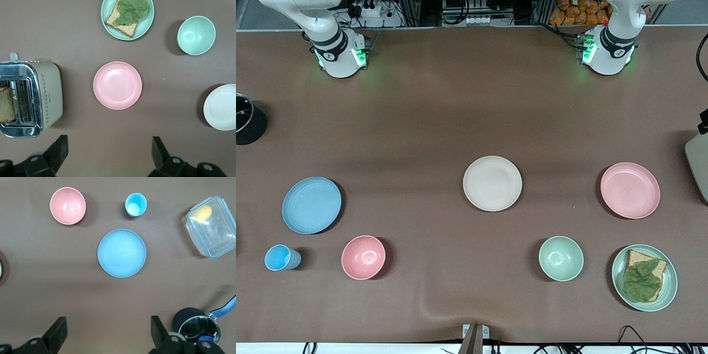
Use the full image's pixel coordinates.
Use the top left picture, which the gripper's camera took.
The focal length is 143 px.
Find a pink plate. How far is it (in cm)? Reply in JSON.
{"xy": [117, 84], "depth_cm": 60.2}
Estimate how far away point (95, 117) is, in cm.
63.1
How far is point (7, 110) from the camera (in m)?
0.440
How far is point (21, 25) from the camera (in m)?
0.575
